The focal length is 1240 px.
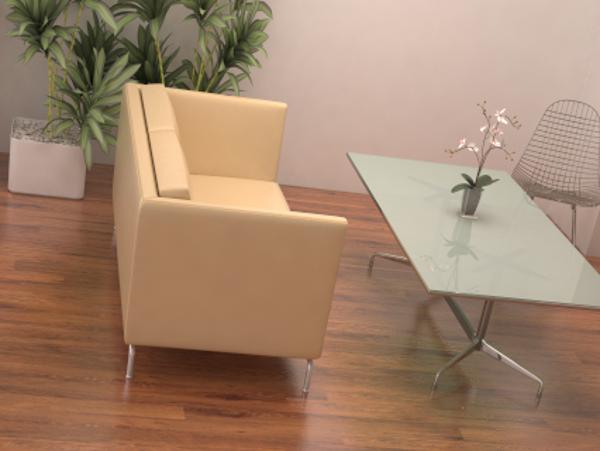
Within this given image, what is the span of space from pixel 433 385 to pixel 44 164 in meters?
2.71

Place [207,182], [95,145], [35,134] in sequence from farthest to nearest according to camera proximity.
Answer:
[95,145]
[35,134]
[207,182]

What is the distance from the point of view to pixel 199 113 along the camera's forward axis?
6.70m

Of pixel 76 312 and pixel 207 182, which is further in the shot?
pixel 207 182

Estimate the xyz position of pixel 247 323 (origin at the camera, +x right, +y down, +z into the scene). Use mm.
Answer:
(-224, 411, 5295)

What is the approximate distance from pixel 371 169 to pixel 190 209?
1911 millimetres

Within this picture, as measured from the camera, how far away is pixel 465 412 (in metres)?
5.55

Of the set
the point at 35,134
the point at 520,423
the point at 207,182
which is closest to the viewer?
the point at 520,423

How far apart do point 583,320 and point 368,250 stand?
4.25 ft

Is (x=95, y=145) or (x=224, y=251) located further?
(x=95, y=145)

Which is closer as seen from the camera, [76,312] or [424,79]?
[76,312]

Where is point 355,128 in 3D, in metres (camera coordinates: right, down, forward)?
(0.35, -0.59, 8.10)

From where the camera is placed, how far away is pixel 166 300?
205 inches

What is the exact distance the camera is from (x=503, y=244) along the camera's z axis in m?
6.03

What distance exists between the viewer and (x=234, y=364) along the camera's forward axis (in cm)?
561

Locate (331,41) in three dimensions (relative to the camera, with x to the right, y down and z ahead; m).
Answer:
(0.19, -1.09, 7.88)

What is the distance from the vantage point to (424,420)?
17.7 feet

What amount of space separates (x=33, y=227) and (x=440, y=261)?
232cm

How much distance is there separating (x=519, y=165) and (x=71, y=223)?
121 inches

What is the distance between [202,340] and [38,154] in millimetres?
2274

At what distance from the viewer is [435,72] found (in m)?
8.06

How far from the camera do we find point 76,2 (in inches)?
288

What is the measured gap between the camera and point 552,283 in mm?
5647
